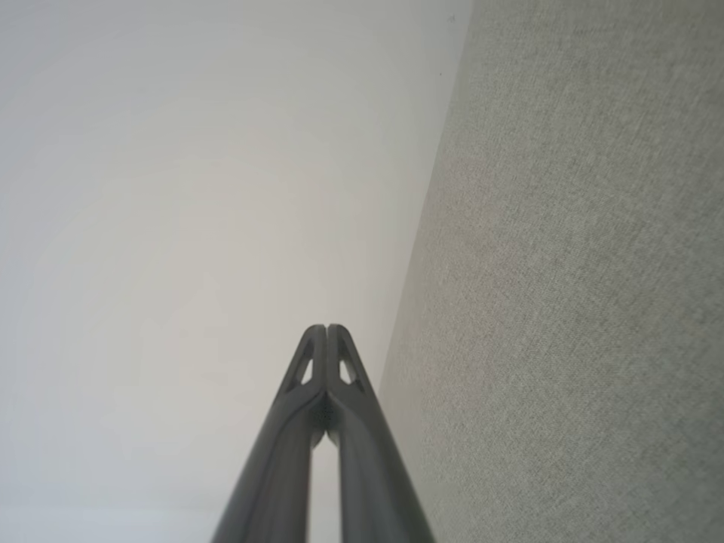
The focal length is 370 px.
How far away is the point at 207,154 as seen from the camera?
1.628ft

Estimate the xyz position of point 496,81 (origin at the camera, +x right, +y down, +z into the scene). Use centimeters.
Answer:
(9.1, -12.9, 26.1)

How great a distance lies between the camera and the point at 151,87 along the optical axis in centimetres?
44.9

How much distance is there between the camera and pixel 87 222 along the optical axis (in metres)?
0.495

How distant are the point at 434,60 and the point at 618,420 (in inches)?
19.64

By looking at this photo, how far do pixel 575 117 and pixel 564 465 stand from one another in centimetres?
16.4

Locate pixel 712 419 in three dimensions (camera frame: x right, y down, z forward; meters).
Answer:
(0.110, 0.047, 0.123)

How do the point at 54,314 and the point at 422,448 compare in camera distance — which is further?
the point at 54,314

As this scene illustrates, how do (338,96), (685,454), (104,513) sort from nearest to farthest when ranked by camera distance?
(685,454) < (338,96) < (104,513)

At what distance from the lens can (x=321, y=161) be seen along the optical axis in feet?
1.714

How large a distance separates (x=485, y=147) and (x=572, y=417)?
177 millimetres

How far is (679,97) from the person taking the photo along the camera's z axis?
0.450 ft

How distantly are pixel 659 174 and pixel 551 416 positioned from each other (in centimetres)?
11.6

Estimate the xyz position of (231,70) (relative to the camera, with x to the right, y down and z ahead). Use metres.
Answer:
(-0.168, -0.259, 0.460)

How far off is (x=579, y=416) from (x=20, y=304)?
2.331 ft

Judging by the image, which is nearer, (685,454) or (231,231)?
(685,454)

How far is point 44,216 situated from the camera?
479 millimetres

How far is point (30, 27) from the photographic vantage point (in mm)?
395

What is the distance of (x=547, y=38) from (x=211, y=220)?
0.459 m

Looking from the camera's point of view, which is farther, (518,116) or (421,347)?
(421,347)

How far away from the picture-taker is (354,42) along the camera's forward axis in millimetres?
480

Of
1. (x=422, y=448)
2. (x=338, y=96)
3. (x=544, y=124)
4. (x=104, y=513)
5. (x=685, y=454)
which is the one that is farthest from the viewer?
(x=104, y=513)

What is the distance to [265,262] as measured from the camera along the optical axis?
0.564 metres
